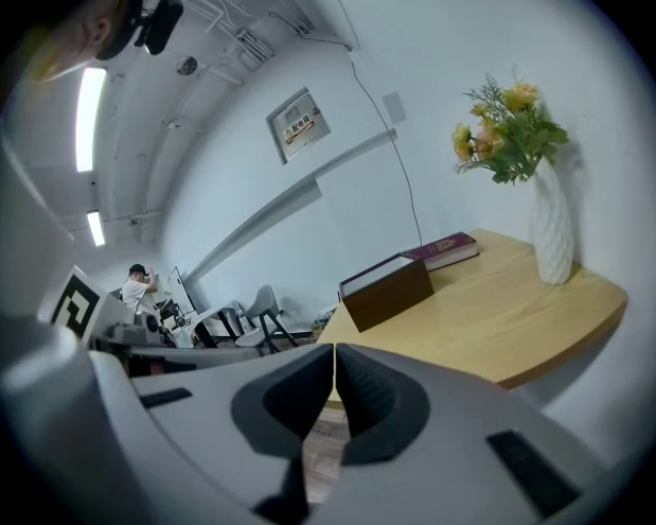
For this image, is the box at <386, 292> less than 0.24 m away from the camera? Return JSON. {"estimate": false}
how about the spot at pixel <415, 292>, is it farther than 0.5 m from the camera
Return JSON. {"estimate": false}
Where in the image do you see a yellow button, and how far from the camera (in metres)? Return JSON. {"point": null, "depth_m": null}
